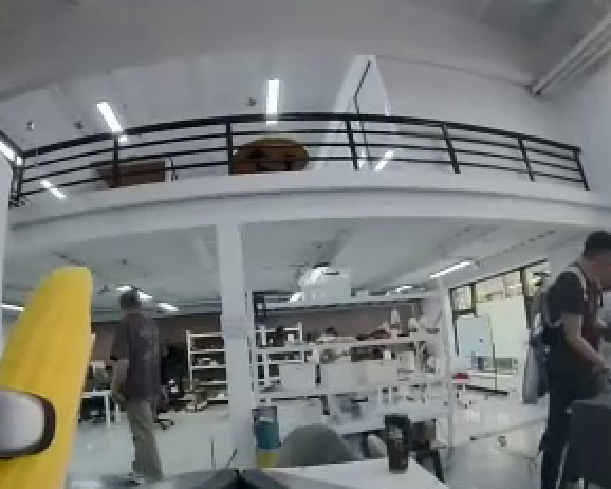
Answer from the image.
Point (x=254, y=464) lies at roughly 91 inches from the camera.
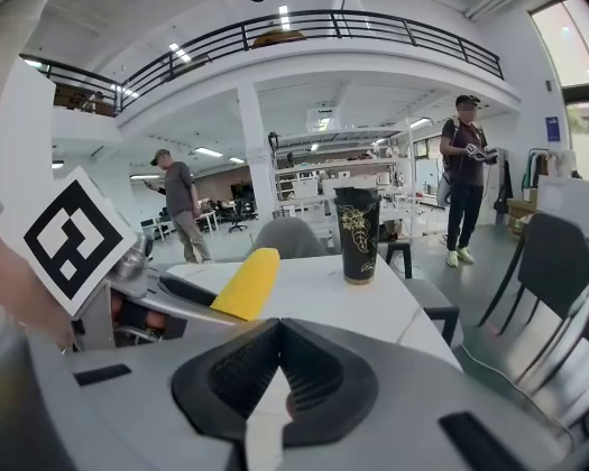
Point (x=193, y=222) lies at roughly 77 inches from the camera.
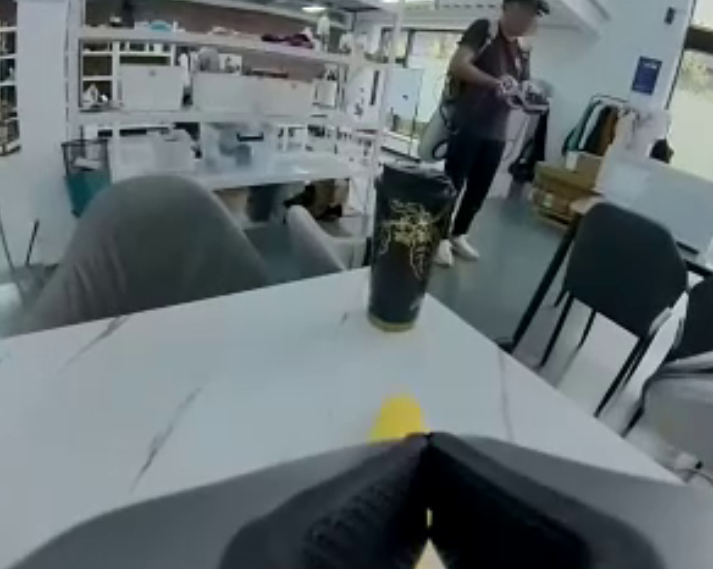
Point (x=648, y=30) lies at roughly 112 inches from the camera.
